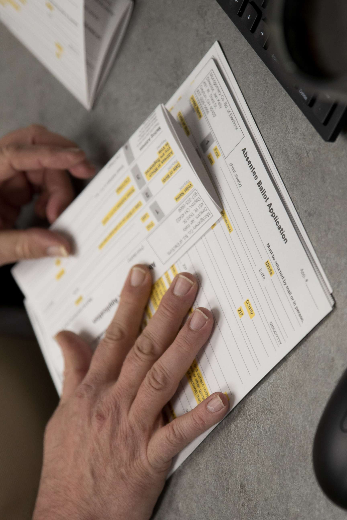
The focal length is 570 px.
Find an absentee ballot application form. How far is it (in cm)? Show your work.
Location: (223, 258)
Edge pixels: (173, 470), (220, 49)
Span in pixels = √((220 - 173)² + (470 - 49)²) = 424 px
True span ≈ 29.0 cm
Depth = focal length · true span / span in pixels = 570 · 29.0 / 424 = 39.0 cm
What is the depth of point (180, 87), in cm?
44.3
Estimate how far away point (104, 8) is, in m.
0.471
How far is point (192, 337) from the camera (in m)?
0.395
